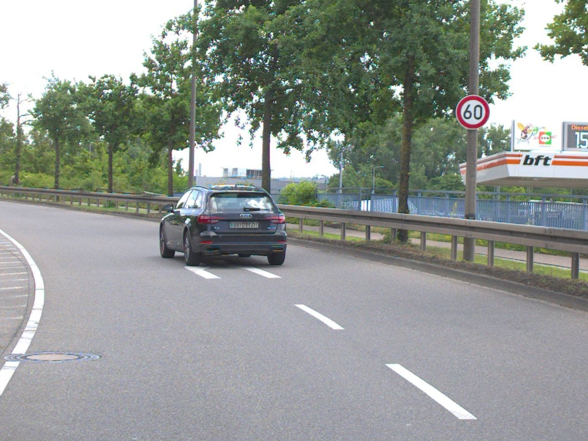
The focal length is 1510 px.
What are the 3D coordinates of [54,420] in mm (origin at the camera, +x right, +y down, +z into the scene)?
(-1643, 1365, 10305)

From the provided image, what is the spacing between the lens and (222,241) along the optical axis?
25522 millimetres

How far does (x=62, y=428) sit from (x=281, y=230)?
51.4ft

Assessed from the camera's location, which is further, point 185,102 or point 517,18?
point 185,102

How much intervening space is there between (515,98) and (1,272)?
1213 centimetres

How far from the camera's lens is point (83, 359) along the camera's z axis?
1386cm

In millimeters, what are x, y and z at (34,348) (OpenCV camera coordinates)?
(-2530, 1241, 14645)

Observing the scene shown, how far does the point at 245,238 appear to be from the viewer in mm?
25503

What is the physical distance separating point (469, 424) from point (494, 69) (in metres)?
22.4

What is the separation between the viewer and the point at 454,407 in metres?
10.9

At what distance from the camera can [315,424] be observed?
32.9 feet

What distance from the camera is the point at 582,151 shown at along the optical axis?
168 ft

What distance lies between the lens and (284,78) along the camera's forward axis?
43.6m

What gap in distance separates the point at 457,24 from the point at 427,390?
19777 mm

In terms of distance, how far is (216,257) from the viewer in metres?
26.0

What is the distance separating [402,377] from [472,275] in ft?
37.0

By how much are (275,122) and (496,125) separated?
18.1 m

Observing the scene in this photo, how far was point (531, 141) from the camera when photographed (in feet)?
167

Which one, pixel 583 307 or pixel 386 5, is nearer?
pixel 583 307

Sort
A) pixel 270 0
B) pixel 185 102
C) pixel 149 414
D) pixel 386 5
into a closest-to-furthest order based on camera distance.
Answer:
1. pixel 149 414
2. pixel 386 5
3. pixel 270 0
4. pixel 185 102

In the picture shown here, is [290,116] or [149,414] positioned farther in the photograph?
[290,116]

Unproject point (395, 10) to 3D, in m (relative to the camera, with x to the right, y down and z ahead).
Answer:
(2.10, -4.33, 31.22)

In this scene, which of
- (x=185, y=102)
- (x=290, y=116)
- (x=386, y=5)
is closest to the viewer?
(x=386, y=5)
